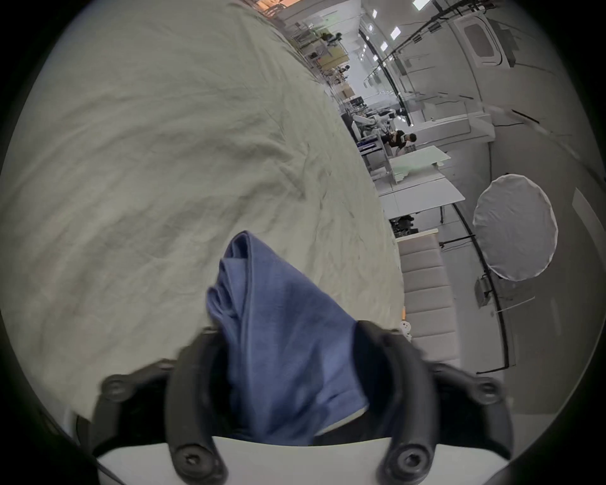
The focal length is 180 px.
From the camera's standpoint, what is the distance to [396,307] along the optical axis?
29.51 inches

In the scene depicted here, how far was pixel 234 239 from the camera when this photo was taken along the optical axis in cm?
11.5

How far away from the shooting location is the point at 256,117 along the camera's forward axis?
17.2cm

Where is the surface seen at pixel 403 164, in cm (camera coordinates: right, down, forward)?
(236.5, -187.9, 357.6)

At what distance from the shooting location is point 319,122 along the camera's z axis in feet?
1.257

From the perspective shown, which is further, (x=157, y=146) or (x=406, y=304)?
(x=406, y=304)

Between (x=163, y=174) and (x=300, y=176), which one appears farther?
(x=300, y=176)

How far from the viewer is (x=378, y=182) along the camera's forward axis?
4.081 m

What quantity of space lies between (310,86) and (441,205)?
2.923 m

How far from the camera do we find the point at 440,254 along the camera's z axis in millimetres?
1085

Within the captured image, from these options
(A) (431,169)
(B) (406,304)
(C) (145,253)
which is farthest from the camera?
(A) (431,169)

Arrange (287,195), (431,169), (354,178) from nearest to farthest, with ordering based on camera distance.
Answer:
(287,195), (354,178), (431,169)

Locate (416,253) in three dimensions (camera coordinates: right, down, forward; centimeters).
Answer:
(87.1, 7.6, 121.4)

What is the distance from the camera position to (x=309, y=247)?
0.680 ft

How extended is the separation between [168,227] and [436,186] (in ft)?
12.824

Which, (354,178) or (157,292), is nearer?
(157,292)

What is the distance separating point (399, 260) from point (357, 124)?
356.0 centimetres

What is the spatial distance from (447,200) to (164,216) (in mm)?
3423

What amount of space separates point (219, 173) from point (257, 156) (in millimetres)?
56

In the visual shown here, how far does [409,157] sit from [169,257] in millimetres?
4961

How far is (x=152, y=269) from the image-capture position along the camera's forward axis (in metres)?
0.074

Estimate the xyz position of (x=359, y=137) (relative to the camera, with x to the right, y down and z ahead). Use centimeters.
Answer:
(125.5, -234.7, 342.3)

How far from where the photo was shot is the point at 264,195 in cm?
16.2
